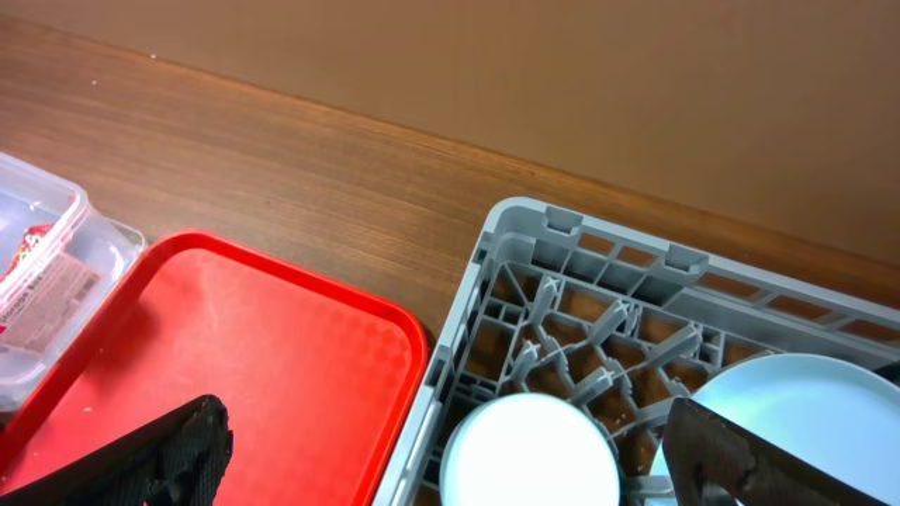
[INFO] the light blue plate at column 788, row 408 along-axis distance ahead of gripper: 14.5 centimeters.
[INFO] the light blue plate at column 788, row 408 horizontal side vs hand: Right.
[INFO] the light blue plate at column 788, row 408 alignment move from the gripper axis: Right: 21.2 centimeters, down: 13.4 centimeters.
